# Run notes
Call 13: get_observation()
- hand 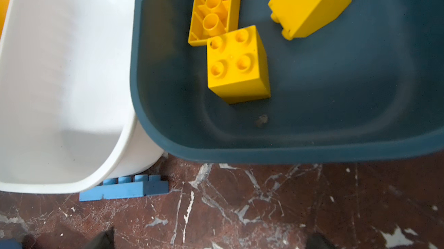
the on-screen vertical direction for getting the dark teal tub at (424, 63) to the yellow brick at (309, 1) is up
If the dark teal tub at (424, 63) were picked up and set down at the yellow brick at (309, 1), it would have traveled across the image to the left.
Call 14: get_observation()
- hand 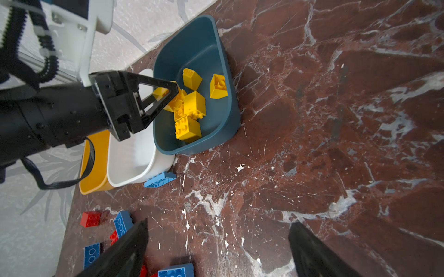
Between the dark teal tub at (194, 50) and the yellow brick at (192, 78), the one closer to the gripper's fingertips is the yellow brick.
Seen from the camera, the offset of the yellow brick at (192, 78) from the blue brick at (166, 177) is 5 cm right, 19 cm up and 2 cm forward.
